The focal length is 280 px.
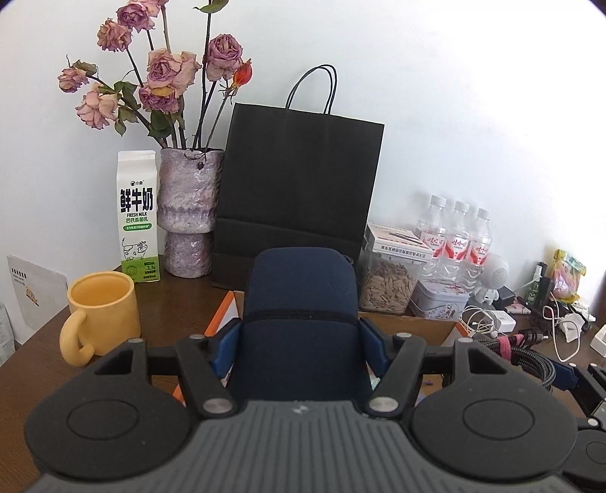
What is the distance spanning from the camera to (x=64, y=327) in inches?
8.61

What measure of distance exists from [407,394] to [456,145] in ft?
2.001

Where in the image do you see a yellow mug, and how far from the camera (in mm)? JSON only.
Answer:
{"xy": [100, 317], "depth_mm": 258}

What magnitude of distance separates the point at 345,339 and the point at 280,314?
0.033 meters

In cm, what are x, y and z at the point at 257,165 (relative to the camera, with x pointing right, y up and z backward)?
(-7.2, 14.4, -44.7)

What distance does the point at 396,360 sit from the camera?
8.2 centimetres

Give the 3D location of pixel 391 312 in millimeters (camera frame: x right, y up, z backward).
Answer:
(170, -111, -509)

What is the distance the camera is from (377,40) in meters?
0.449

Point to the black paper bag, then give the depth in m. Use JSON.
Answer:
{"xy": [299, 182], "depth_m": 0.452}

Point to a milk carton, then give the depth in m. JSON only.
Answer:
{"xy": [138, 216], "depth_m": 0.420}

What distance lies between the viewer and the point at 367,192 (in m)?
0.440

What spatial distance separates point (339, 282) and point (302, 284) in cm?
1.9

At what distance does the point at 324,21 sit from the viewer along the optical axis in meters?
0.439

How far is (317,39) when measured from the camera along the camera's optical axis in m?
0.455

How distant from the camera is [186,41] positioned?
452 millimetres

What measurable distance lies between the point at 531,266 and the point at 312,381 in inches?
31.62

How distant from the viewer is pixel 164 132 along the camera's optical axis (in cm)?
41.6

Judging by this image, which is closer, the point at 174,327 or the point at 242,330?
the point at 242,330

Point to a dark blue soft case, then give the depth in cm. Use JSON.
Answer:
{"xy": [299, 322], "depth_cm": 12.9}

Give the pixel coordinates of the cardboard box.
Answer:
(413, 328)

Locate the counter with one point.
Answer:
[46,341]

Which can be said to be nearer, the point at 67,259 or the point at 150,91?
the point at 150,91

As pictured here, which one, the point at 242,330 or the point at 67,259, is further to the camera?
the point at 67,259
